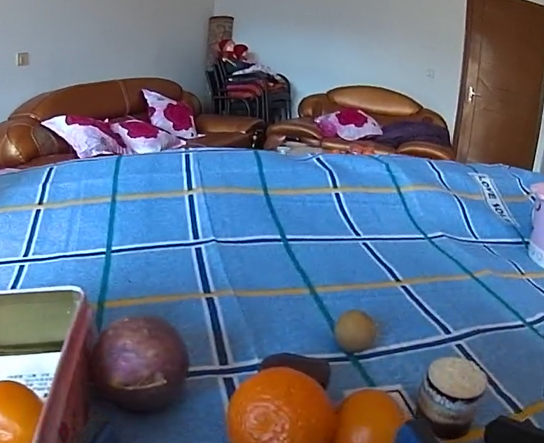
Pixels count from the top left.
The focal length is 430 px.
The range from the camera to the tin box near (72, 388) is 0.160 m.
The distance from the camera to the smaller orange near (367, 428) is 0.159 m.
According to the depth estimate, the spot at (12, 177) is 0.415 m from the camera.
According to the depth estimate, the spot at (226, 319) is 0.273 m from the camera.
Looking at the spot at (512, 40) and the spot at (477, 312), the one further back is the spot at (512, 40).
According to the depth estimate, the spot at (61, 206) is 0.391 m from the camera.
